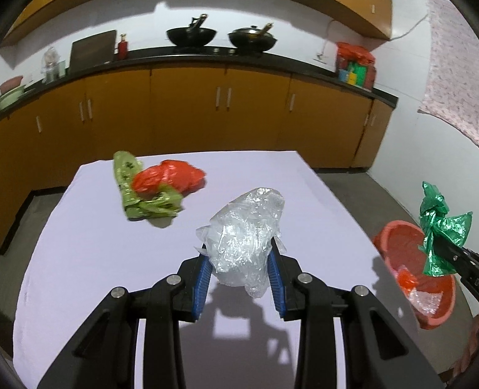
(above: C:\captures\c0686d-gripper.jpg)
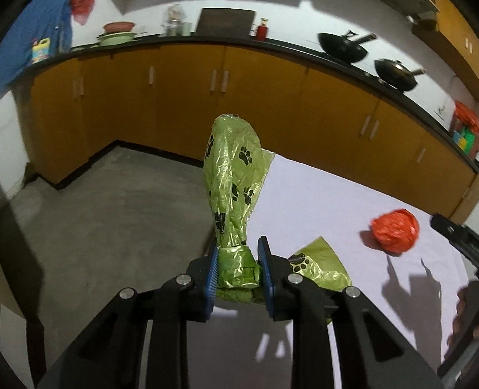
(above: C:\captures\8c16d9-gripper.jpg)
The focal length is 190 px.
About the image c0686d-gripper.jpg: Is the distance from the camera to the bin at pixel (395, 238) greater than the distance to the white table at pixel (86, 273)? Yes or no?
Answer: Yes.
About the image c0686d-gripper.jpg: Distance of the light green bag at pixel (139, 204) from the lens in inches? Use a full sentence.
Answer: Along the camera's viewing axis, the light green bag at pixel (139, 204) is 10.2 inches out.
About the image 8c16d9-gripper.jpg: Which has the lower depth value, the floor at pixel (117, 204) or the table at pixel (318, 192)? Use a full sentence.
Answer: Of the floor at pixel (117, 204) and the table at pixel (318, 192), the one in front from the camera's view is the table.
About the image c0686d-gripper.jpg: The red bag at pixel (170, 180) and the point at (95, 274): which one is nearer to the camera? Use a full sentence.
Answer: Depth-wise, of the red bag at pixel (170, 180) and the point at (95, 274), the nearer is the point at (95, 274).
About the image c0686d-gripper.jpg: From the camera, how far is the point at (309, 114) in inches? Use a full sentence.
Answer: Looking through the camera, the point at (309, 114) is about 43.4 inches away.
